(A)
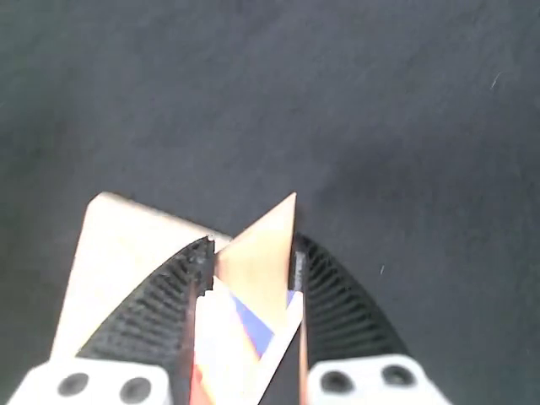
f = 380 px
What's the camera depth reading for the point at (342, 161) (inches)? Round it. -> 7 inches.
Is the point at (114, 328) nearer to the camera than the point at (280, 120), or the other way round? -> The point at (114, 328).
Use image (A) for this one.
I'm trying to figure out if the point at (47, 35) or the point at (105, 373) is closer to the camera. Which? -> The point at (105, 373).
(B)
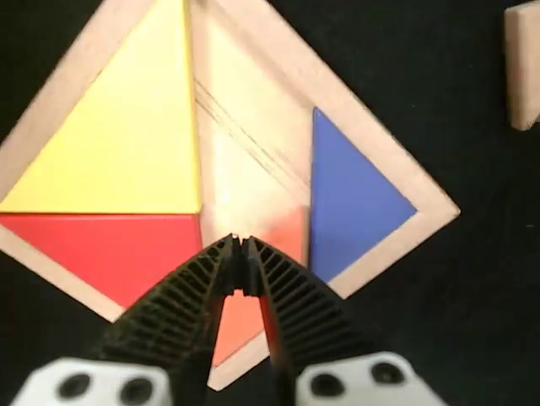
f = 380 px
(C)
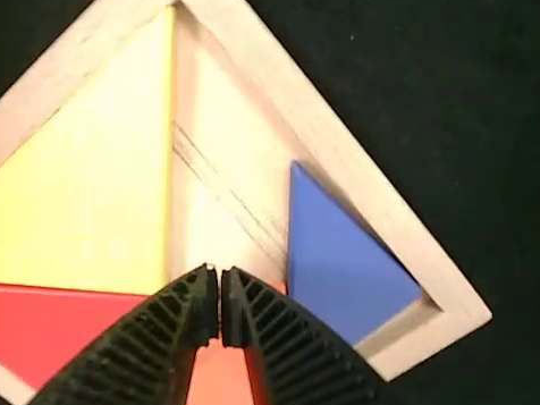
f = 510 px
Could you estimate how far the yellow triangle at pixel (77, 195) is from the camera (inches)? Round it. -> 5 inches.
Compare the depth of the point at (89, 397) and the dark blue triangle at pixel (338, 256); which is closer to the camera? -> The point at (89, 397).
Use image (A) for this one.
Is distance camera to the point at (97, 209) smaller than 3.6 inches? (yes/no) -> No.
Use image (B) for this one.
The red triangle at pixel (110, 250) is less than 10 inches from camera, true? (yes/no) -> Yes.
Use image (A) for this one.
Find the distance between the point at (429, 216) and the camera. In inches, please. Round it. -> 8 inches.
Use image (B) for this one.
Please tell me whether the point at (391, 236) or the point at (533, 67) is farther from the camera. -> The point at (391, 236).
